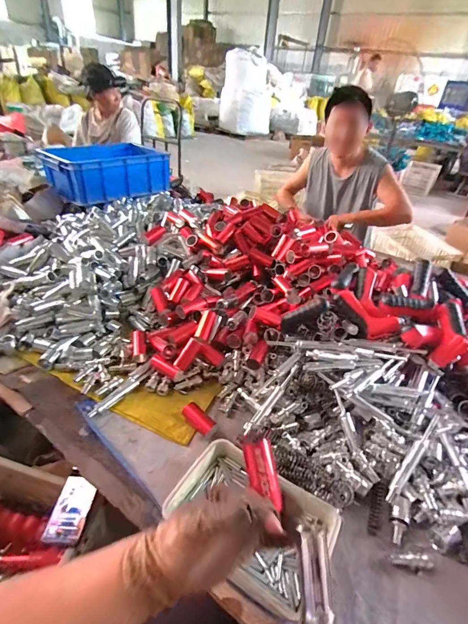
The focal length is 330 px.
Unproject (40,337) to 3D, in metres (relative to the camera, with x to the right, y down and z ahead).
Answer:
(-0.405, 0.054, 0.699)

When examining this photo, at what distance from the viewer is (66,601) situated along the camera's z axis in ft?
0.991

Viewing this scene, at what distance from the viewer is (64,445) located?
53.1 centimetres

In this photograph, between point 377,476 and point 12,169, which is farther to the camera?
point 12,169

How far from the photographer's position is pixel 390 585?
0.412m

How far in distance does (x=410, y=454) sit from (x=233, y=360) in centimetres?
33.4

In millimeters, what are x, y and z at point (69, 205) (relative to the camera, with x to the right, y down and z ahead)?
(-611, -395, 1237)

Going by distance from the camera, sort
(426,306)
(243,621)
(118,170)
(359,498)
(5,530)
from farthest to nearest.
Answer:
(118,170)
(5,530)
(426,306)
(359,498)
(243,621)

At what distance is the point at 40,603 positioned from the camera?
1.007ft

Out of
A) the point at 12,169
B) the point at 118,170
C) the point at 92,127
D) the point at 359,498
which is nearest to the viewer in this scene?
the point at 359,498

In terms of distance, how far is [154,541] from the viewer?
0.995 feet

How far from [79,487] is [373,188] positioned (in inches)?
60.84

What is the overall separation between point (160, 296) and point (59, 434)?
0.350 metres

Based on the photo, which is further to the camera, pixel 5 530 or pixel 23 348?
pixel 5 530

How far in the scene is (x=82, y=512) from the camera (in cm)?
71.4

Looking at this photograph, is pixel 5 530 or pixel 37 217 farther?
pixel 37 217

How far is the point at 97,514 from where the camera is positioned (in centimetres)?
71.5

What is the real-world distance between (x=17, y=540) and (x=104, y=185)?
1044 millimetres

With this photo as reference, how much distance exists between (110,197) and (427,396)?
3.725ft

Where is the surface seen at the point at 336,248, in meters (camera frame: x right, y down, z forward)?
(0.247, -0.153, 0.804)

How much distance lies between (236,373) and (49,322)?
16.92 inches

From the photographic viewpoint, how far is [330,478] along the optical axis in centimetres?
49.0

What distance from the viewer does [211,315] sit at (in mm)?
693
